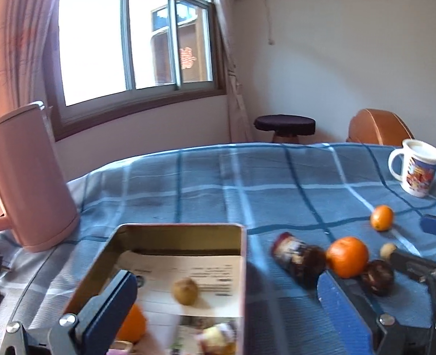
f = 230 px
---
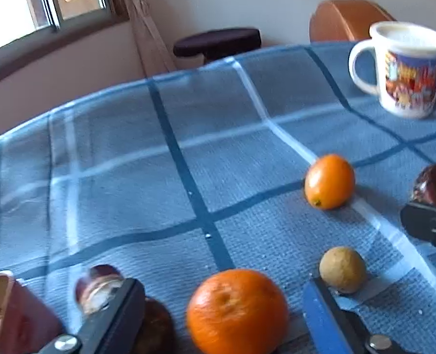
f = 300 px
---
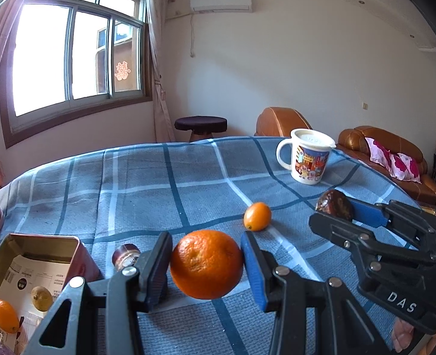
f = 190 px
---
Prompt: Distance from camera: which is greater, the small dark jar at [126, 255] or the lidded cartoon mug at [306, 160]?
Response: The lidded cartoon mug

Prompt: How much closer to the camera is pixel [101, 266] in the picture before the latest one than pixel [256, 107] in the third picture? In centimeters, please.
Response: 211.9cm

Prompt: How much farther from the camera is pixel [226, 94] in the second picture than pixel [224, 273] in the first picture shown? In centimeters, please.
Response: 10.9cm

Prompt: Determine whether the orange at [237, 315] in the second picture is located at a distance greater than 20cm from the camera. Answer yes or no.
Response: No

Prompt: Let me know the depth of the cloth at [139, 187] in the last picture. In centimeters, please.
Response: 29.4cm

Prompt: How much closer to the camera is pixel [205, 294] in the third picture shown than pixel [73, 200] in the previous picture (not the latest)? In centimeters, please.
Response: 15.5cm

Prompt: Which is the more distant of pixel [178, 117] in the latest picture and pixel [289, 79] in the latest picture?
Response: Pixel [178, 117] in the latest picture

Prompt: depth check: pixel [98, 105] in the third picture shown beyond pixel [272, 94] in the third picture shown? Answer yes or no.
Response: No

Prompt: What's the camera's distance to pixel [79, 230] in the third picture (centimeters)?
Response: 20.4cm

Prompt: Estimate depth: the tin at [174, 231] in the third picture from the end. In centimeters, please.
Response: 24.0cm

